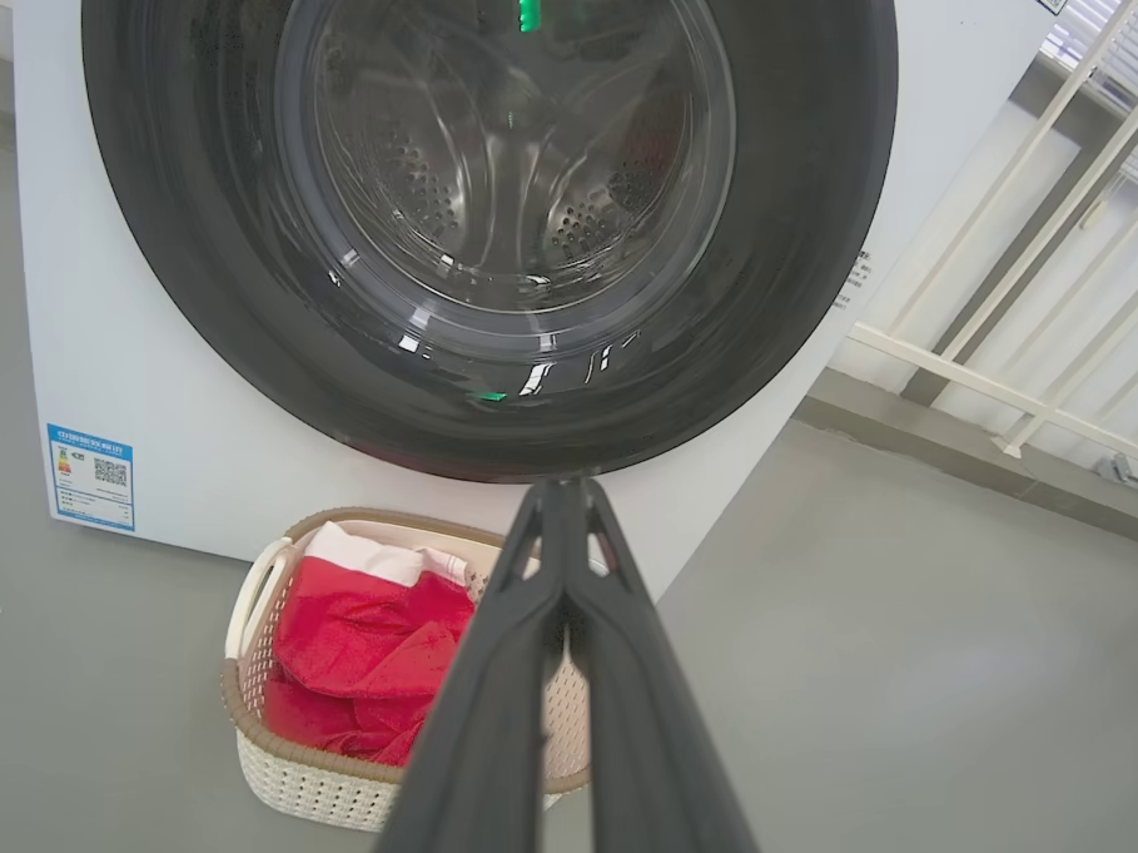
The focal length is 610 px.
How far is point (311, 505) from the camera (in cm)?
56.4
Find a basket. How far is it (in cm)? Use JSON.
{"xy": [331, 788], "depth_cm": 40.4}
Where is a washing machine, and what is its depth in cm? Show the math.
Pixel: (476, 206)
Endpoints: (25, 271), (886, 271)
Span in pixels = 886 - 25 = 861 px
Actual span: about 63.6 cm
Distance = focal length * actual span / span in pixels = 610 * 63.6 / 861 = 45.1 cm
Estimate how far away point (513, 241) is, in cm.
47.3
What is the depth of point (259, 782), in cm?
41.8
